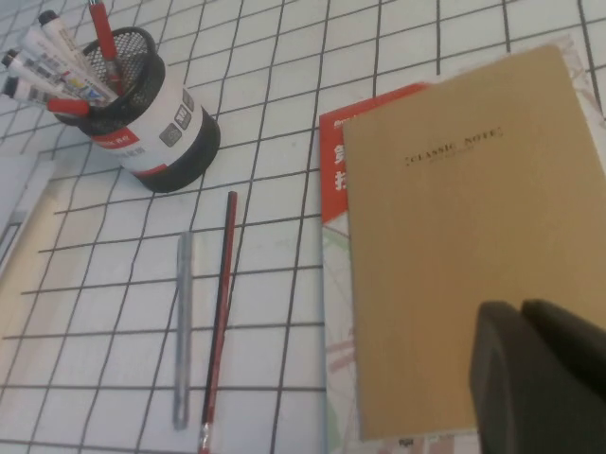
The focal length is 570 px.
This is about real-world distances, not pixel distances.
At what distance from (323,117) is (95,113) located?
167 millimetres

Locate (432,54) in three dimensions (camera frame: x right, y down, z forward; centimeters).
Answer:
(10.5, -13.7, 44.0)

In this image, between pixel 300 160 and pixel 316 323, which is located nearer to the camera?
pixel 316 323

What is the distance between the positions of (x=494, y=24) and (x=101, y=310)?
0.371 metres

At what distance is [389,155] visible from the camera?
0.376 m

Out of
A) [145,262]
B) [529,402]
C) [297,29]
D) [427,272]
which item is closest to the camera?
[529,402]

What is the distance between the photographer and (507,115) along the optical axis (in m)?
0.346

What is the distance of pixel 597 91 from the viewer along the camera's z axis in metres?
0.359

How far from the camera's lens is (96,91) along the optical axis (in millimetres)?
426

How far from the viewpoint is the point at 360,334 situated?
12.76 inches

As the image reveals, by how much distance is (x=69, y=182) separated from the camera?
1.756 ft

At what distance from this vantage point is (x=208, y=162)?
1.606ft

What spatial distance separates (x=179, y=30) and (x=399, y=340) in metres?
0.462

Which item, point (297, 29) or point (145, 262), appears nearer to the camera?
point (145, 262)

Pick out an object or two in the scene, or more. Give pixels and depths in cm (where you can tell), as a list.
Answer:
- brown notebook (474, 237): 31.8 cm
- black mesh pen holder (156, 123)

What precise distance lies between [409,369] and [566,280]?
9.0cm

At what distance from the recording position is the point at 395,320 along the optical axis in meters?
0.317

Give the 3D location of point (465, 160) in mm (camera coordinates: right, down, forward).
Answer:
(102, -44, 344)
